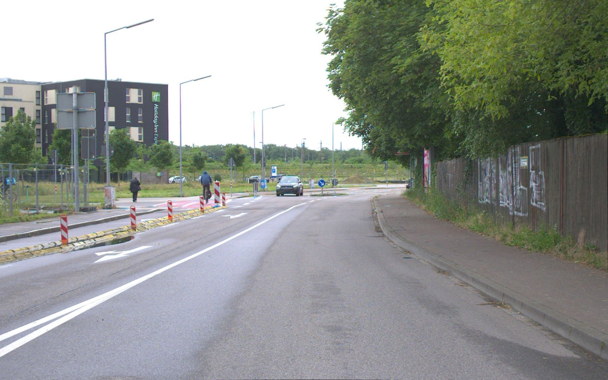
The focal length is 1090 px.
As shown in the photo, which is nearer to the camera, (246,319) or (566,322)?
(566,322)

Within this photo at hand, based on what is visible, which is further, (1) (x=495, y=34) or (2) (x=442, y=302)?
(2) (x=442, y=302)

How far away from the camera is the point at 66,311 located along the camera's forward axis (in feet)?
41.2

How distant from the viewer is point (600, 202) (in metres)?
18.3

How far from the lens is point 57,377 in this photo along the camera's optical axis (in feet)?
27.9

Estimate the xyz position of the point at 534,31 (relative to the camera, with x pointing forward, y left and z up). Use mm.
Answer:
(11239, -2406, 1595)

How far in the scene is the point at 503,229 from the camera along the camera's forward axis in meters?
25.1

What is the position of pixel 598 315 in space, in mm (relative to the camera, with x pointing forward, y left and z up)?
(11561, -3160, -1365)

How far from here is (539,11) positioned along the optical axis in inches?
425

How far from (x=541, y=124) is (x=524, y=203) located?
4.93 metres

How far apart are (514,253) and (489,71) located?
24.9 ft

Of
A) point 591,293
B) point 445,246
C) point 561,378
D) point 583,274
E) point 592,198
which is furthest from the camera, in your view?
point 445,246

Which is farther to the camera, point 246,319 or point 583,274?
point 583,274

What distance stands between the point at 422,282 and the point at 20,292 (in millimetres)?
5847

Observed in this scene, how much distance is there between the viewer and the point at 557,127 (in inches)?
1037

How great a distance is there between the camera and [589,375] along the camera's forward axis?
8872mm

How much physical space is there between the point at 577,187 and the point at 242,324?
9.82 metres

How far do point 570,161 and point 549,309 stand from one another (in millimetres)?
8428

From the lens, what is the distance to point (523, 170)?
23.7m

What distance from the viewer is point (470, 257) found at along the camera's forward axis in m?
19.5

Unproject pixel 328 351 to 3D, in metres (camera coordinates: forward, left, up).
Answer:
(9.92, -0.25, -1.50)

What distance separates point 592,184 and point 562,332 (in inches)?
326

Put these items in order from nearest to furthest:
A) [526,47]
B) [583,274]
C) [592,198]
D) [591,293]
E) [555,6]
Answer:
[555,6] → [526,47] → [591,293] → [583,274] → [592,198]
